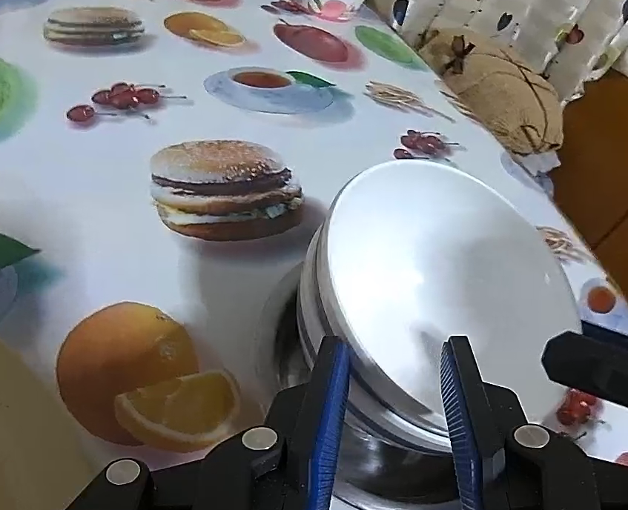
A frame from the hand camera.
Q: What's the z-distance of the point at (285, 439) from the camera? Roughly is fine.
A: approximately 0.08 metres
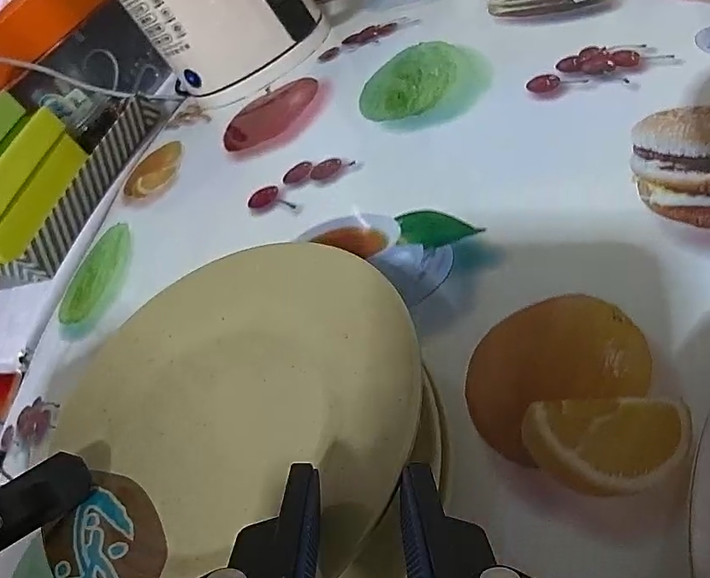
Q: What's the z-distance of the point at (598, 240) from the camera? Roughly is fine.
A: approximately 0.19 metres
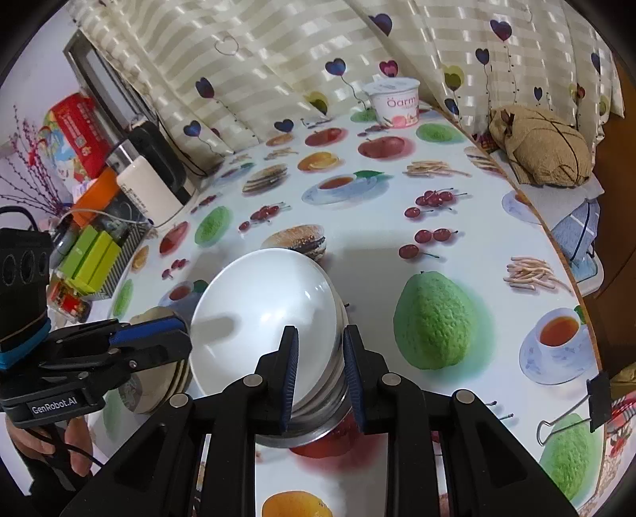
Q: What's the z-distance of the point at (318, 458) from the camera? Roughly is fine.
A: approximately 0.15 metres
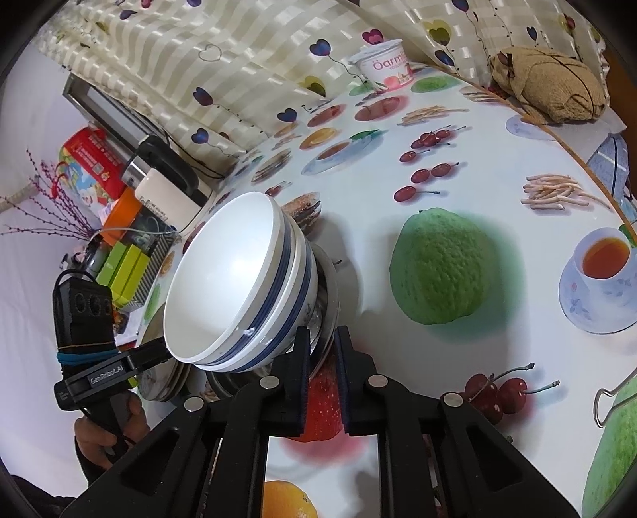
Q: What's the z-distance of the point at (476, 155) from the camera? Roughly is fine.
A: approximately 0.17 metres
